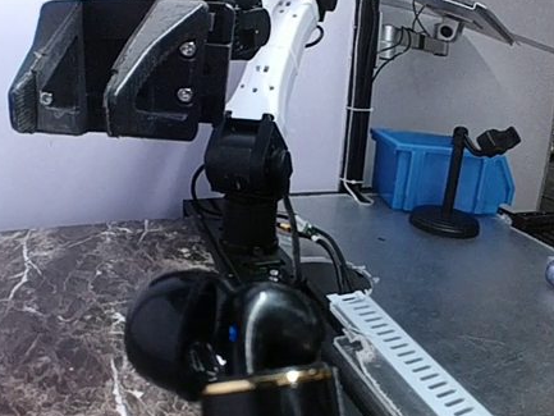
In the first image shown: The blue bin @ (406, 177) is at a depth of 27in.
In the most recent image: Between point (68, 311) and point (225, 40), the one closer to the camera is point (225, 40).
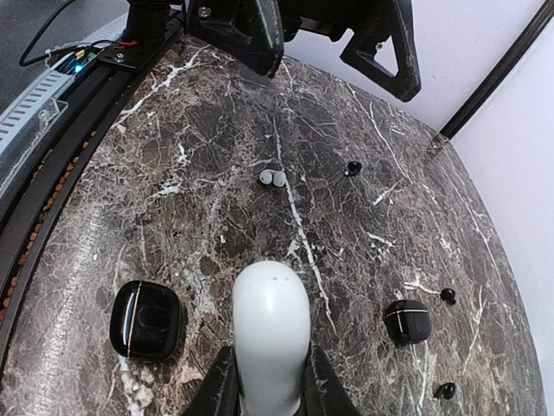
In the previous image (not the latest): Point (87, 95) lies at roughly 7in from the camera.
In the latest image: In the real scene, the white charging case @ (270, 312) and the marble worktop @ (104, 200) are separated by 8in, point to point.
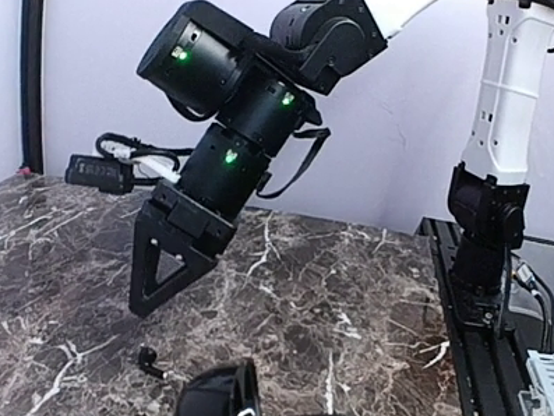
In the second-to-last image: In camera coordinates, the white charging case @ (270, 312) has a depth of 3in.
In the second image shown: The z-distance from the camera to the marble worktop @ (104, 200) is 9in.
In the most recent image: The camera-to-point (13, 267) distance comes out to 19in.
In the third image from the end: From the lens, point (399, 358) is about 13in away.
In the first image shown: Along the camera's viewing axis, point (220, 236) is 21in out.
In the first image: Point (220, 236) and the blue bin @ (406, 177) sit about 13in from each other.
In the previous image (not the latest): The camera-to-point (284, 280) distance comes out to 3in.
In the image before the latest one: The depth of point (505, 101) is 22in.
